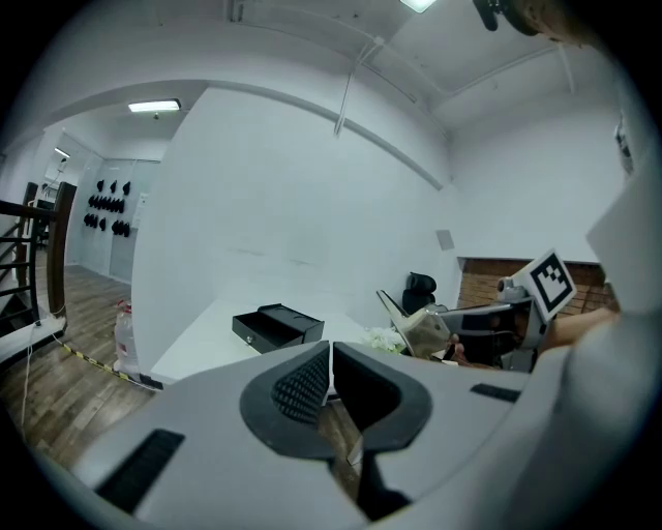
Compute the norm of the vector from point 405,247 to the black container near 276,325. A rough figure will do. 1157 mm
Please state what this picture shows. The picture shows a wide-angle view from a gripper with black fingers, facing a white table with an open black box in a white-walled room.
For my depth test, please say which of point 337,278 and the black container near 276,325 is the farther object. Point 337,278
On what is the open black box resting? On a white tabletop.
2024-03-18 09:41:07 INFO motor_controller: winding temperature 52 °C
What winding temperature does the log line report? 52 °C
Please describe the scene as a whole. The scene is an indoor space with white walls, a wood-look floor and ceiling lights, viewed through a fisheye lens. An open black box lies on a white table beyond the gripper's black fingers, and another device bearing a black-and-white square marker is visible on the right. On the left, an opening leads to an area where rows of dark items hang on a wall.
